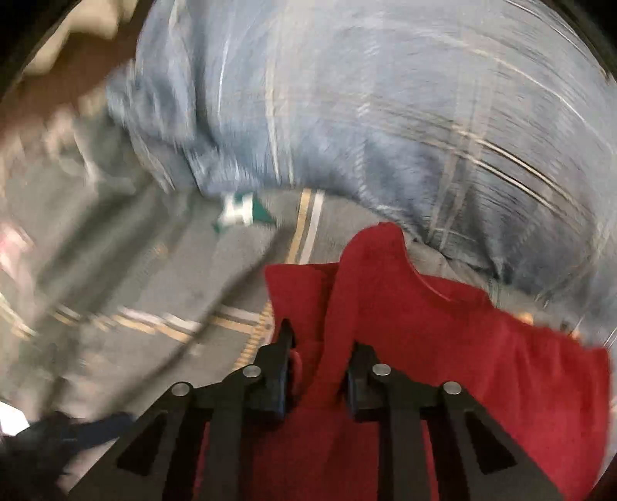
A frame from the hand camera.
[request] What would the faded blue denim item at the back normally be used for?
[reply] Wearing as clothing.
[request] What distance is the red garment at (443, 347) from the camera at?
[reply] 4.5 in
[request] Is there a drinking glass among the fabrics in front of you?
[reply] No, I don't see a drinking glass among the fabrics.
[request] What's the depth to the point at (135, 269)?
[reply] 7.1 in
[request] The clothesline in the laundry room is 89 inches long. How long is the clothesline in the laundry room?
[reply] 89 inches.
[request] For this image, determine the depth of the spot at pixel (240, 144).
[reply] 8.6 in
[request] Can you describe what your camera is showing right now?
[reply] A black two-fingered gripper is pinching a fold of red fabric in the foreground. Behind it lies a heap of other cloth, including faded blue denim with light stitching and greyish-green fabric with white and tan stripes.
